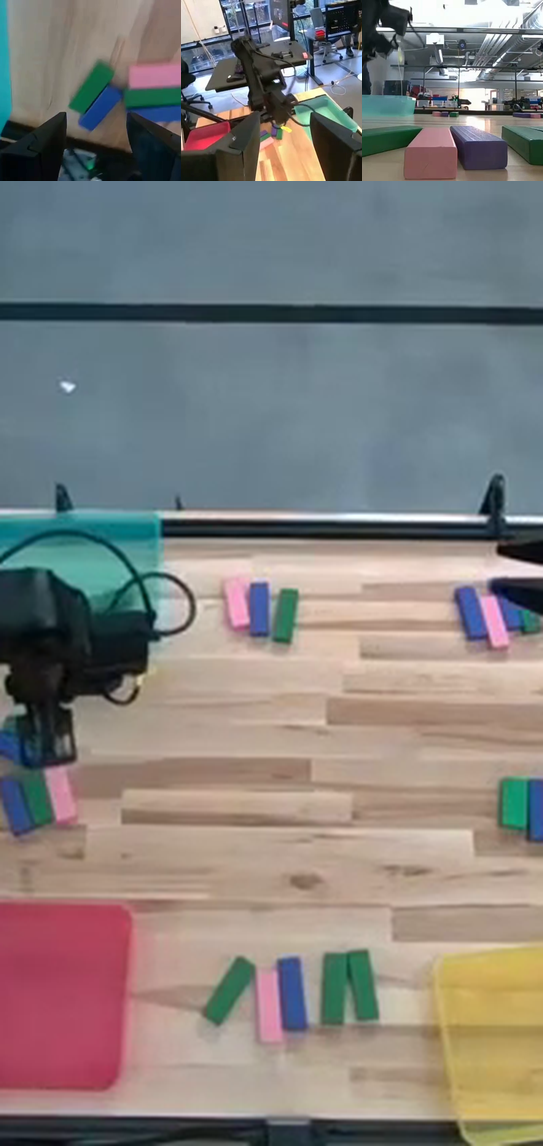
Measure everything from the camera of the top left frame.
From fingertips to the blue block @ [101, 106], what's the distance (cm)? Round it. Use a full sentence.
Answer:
The distance separating the blue block @ [101, 106] from the fingertips is 11 centimetres.
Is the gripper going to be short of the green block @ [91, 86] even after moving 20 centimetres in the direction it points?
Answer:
No.
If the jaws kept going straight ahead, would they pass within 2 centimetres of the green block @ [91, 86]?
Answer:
Yes.
